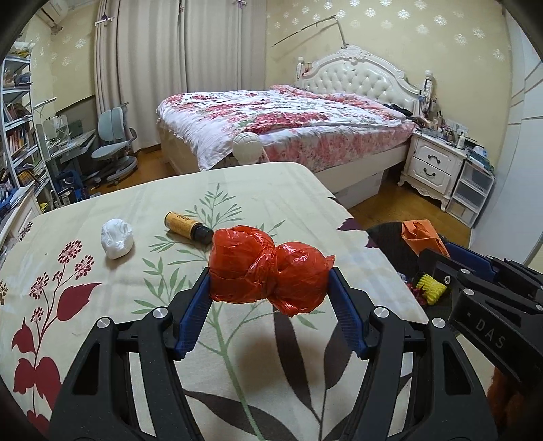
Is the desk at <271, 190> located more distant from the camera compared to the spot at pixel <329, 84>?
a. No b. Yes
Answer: a
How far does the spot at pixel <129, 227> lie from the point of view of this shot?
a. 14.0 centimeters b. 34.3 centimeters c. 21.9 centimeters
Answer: c
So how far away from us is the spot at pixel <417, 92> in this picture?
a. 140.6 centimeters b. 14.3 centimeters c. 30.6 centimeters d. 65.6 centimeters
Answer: a
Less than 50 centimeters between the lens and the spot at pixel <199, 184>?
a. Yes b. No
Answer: a
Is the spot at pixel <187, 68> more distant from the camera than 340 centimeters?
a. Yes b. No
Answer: b
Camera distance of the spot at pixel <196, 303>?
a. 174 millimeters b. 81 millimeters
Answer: b
